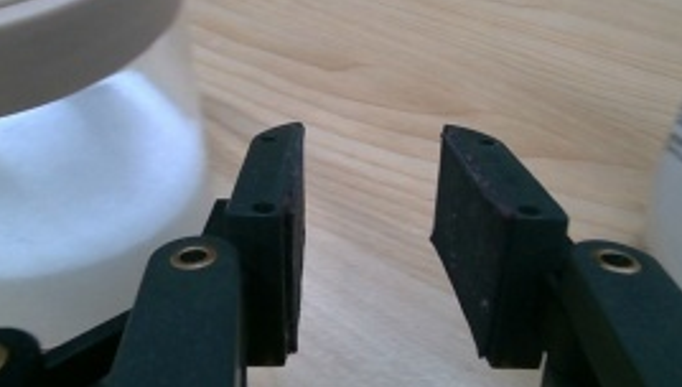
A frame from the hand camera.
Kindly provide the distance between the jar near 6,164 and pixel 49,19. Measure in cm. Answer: 2.9 cm
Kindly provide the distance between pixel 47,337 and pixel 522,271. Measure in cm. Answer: 10.0 cm
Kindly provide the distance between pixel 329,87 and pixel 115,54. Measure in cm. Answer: 13.2 cm
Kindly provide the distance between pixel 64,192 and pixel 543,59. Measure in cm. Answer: 20.4 cm
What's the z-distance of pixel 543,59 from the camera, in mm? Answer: 240 mm
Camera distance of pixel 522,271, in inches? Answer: 3.1 in
